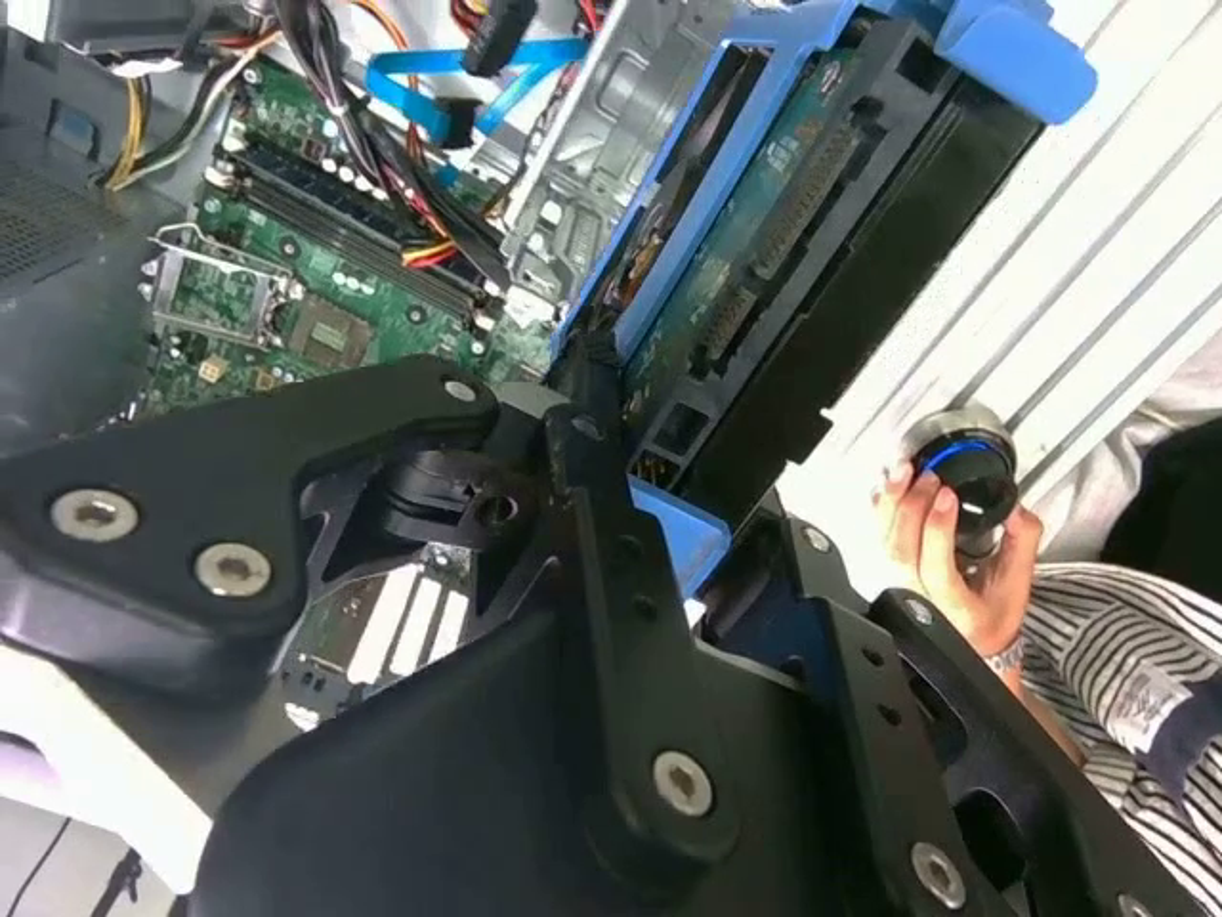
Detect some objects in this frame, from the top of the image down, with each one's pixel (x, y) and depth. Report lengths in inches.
blue plastic clip: [1009, 46], 3.6 in
blue plastic clip: [537, 60], 11.2 in
green circuit board: [755, 228], 4.4 in
green circuit board: [346, 316], 16.9 in
blue plastic clip: [695, 539], 4.8 in

